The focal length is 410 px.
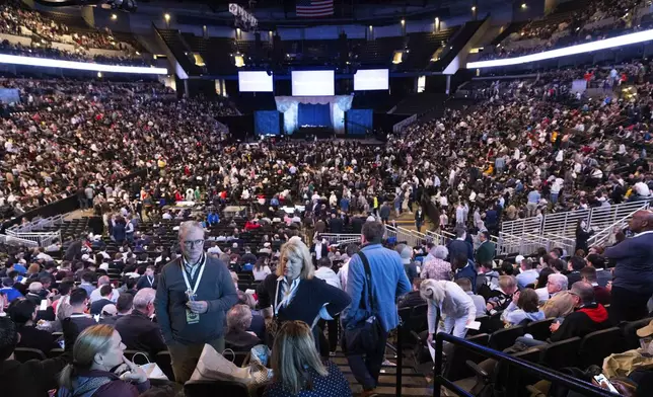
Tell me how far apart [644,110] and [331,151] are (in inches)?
603

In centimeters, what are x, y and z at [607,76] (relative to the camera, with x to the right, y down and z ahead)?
(1486, -645, 2186)

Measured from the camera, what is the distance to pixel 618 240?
6602mm

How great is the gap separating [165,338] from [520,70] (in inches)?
1374

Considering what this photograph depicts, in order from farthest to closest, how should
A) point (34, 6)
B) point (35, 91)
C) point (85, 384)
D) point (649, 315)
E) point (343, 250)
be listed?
point (34, 6), point (35, 91), point (343, 250), point (649, 315), point (85, 384)

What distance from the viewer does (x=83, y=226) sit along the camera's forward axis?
14266 mm

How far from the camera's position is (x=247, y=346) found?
3.69 m

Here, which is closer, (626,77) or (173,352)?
(173,352)

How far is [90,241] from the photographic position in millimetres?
11695

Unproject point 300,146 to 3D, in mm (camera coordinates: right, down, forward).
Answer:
(-1755, -3545, 28094)

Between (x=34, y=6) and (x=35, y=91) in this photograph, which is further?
(x=34, y=6)

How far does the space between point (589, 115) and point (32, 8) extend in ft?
124

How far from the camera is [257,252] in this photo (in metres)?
10.3

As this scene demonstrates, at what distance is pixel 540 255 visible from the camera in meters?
7.63

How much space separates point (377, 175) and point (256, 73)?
64.2ft

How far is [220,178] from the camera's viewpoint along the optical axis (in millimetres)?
20125

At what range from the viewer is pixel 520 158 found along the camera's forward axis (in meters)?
16.8

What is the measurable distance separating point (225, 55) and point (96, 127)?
18068 millimetres

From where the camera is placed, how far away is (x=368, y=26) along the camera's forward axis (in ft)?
131

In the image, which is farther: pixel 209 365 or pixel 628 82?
pixel 628 82

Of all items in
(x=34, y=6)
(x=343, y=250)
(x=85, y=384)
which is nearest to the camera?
(x=85, y=384)

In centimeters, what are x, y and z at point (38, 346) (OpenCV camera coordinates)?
(-265, 136, 380)

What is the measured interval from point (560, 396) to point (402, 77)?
38228mm
